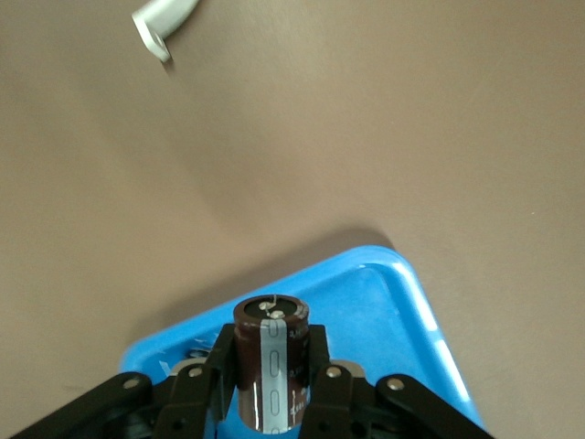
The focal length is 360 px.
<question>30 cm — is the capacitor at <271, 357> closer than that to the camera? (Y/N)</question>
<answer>Y</answer>
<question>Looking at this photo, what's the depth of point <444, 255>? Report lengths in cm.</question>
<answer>approx. 29.3 cm</answer>
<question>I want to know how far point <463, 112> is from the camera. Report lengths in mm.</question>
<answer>approx. 275 mm</answer>
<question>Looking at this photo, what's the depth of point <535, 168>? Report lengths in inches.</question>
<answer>approx. 10.9 in</answer>
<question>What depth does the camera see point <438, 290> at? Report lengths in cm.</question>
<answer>approx. 29.7 cm</answer>
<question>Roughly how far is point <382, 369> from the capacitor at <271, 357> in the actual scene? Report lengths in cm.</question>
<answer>approx. 21.7 cm</answer>
